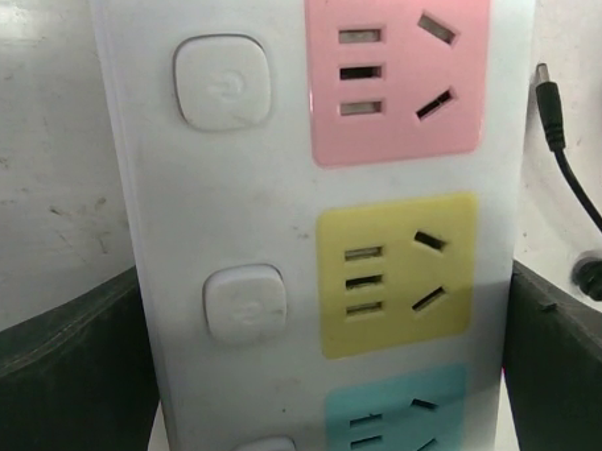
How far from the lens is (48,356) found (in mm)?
90

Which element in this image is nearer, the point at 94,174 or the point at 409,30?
the point at 409,30

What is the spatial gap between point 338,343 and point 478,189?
0.129 ft

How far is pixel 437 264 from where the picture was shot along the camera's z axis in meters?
0.108

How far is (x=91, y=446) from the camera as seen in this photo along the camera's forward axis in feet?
0.343

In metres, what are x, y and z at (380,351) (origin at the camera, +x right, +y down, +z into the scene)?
(0.016, 0.025, 0.112)

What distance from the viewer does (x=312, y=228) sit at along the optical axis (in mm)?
100

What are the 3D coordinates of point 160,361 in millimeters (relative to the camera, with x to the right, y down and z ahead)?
(-25, 24, 105)

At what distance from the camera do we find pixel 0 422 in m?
0.079

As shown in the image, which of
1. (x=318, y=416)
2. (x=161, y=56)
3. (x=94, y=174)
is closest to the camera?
(x=161, y=56)

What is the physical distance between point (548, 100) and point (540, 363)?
0.130 meters

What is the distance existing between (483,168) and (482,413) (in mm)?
57

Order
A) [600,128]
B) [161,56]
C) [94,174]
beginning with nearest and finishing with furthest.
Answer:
1. [161,56]
2. [94,174]
3. [600,128]

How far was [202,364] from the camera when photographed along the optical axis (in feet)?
0.346

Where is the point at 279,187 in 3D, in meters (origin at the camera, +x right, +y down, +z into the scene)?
(-0.003, -0.006, 0.096)

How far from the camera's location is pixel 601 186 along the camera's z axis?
0.793 ft

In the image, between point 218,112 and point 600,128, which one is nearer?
point 218,112

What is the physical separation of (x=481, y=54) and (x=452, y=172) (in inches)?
0.83

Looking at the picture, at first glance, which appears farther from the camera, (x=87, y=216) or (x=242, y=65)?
(x=87, y=216)

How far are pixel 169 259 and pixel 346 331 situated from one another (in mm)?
36

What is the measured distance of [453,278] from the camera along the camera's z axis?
0.110 metres

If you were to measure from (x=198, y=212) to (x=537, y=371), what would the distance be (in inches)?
2.81

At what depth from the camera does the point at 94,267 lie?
0.148 meters
